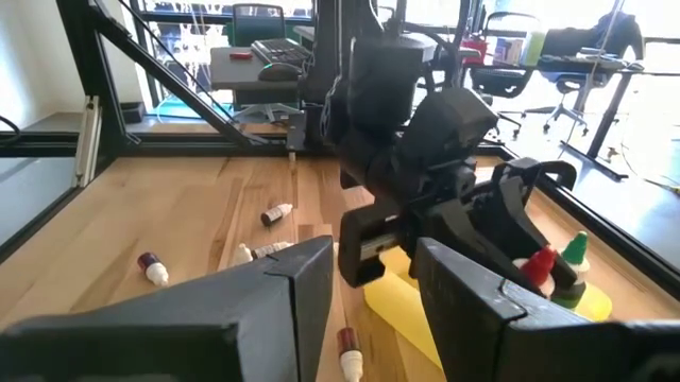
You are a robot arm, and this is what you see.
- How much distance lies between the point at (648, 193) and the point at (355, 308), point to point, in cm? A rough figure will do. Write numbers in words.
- Three hundred two centimetres
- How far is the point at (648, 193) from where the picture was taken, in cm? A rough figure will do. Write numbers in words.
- Two hundred forty-four centimetres
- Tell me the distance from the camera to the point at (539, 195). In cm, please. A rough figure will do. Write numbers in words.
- Fifty-six centimetres
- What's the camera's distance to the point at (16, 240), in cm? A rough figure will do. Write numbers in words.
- Forty centimetres
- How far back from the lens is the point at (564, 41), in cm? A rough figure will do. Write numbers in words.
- Two hundred thirty-five centimetres
